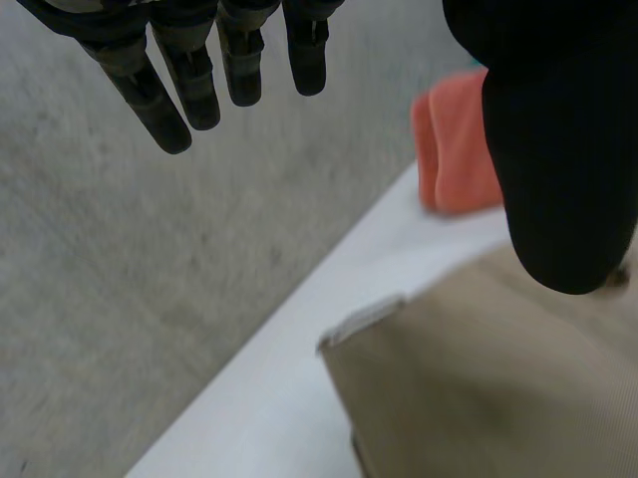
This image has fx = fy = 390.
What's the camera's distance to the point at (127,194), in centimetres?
about 55.1 centimetres
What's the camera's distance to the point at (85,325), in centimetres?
about 50.6 centimetres
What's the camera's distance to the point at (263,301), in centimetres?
about 65.0 centimetres
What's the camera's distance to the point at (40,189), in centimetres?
about 49.3 centimetres
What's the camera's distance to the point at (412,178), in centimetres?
about 77.9 centimetres
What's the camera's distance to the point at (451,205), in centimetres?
about 48.9 centimetres
